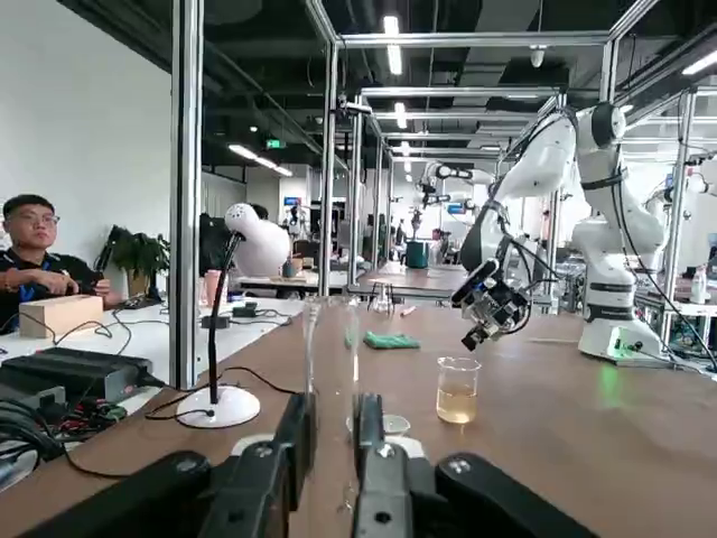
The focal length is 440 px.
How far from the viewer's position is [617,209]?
3.556 feet

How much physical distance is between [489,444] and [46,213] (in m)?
2.13

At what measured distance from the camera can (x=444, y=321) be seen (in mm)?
1637

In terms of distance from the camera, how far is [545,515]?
85 millimetres

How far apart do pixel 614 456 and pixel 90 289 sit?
1694mm

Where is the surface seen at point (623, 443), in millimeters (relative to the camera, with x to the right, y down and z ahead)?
(422, 270, 691)

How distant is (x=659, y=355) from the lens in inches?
45.39

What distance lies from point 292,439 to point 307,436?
0.73 inches

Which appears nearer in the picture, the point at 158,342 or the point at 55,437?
the point at 55,437

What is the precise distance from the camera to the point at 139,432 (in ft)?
2.19

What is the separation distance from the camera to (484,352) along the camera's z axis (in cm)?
121.6

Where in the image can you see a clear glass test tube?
(331, 359)

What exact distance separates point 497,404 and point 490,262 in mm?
275

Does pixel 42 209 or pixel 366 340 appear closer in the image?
pixel 366 340

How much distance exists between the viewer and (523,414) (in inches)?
31.26

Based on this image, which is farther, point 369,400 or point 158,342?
point 158,342

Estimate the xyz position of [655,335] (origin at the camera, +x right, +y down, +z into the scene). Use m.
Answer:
(0.802, 0.164, 1.169)

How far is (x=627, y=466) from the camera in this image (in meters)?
0.62
